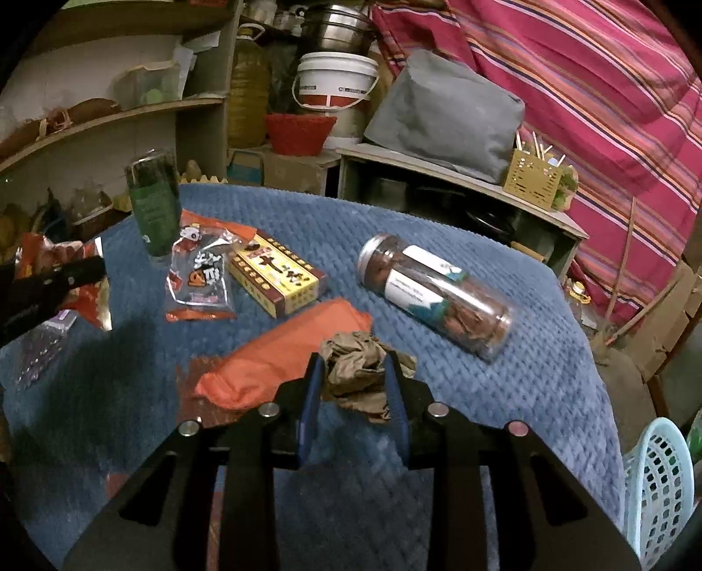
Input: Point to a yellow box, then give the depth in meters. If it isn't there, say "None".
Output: <279, 279>, 0.229m
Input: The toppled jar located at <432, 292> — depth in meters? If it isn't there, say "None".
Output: 0.213
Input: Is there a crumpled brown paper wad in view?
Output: yes
